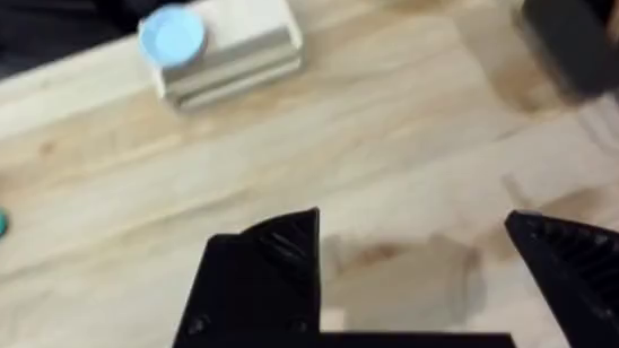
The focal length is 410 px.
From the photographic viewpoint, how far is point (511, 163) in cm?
48.2

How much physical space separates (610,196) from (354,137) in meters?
0.30

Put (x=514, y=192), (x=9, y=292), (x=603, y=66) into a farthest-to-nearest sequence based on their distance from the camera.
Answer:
(x=9, y=292)
(x=514, y=192)
(x=603, y=66)

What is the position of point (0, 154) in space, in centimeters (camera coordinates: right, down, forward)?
(-41.1, -2.6, 56.2)

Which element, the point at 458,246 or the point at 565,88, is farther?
the point at 565,88

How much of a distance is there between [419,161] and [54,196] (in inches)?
18.26

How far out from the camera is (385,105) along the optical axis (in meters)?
0.52

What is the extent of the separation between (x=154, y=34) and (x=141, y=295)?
31.2cm

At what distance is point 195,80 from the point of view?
1.686 feet

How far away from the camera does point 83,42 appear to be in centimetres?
105.2

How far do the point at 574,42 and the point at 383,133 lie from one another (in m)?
0.22

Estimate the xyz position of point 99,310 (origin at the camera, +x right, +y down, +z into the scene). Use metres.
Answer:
(-0.248, 0.161, 0.490)

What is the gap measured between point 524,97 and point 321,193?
0.909 ft

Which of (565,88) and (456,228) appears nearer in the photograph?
(456,228)

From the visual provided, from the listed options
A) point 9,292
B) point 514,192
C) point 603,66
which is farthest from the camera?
point 9,292

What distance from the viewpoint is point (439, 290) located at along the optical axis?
0.45 metres

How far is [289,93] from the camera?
0.54 m

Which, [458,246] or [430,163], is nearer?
[458,246]

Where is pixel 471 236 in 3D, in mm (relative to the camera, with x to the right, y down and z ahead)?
(186, 72, 464)

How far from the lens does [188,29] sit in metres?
0.50

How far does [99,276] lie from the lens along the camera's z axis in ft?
1.65

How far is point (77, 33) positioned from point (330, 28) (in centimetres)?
76.1

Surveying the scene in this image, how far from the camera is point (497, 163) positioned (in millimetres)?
483
